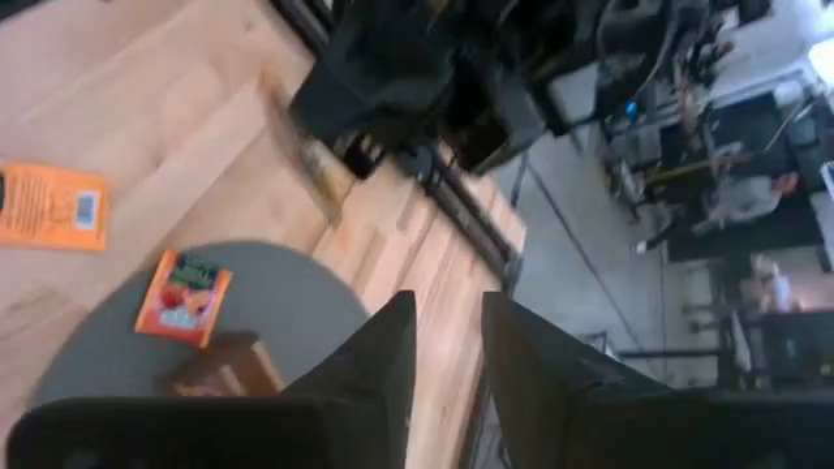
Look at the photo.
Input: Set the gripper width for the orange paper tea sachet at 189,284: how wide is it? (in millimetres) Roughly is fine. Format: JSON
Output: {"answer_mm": 65}
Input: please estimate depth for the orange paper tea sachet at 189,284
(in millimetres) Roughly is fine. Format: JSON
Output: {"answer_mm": 398}
